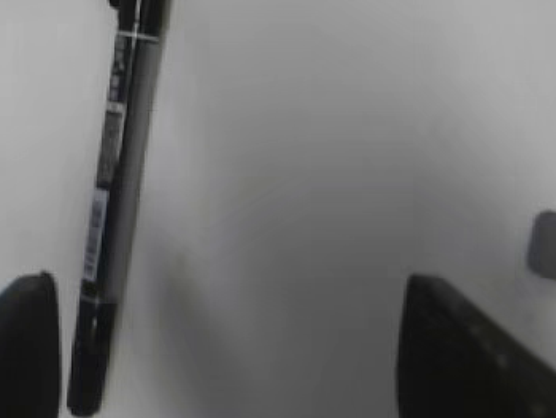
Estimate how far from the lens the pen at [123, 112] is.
179mm
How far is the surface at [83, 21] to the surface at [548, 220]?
121mm
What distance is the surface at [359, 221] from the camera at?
194mm
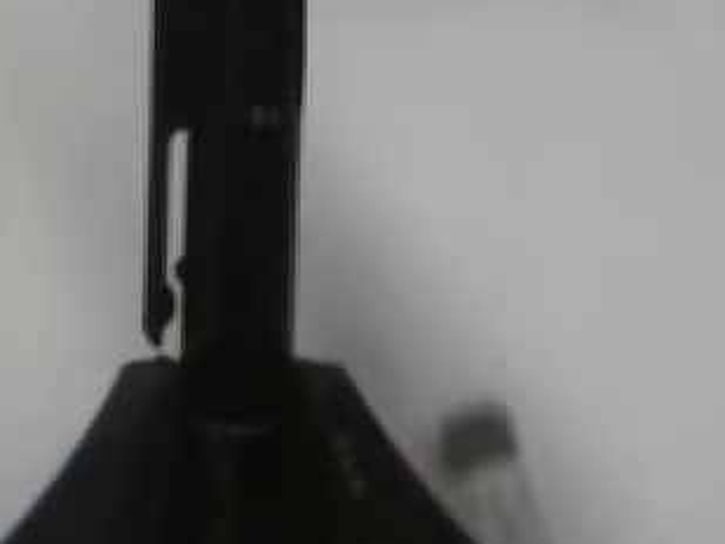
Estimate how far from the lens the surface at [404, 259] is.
266mm
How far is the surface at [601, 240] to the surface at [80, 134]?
121mm
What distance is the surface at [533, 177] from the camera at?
273mm
